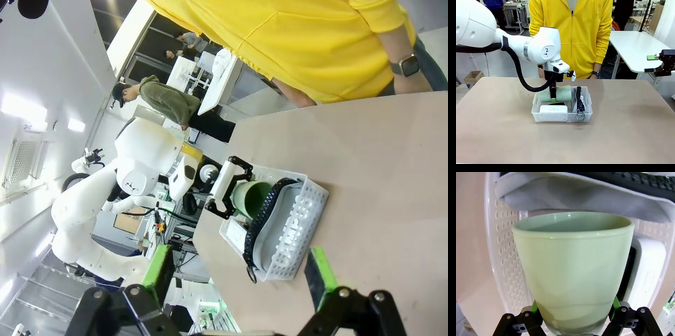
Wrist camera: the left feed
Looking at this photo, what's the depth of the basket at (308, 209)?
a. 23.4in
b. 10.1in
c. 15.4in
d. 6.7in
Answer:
c. 15.4in
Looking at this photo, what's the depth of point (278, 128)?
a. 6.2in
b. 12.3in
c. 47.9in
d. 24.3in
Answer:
d. 24.3in
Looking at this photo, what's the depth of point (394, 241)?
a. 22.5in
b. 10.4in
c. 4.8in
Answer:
b. 10.4in
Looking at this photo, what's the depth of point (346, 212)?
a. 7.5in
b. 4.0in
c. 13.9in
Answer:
c. 13.9in
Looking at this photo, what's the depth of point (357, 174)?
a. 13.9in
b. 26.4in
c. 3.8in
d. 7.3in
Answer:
a. 13.9in
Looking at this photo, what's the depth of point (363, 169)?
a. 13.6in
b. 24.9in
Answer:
a. 13.6in
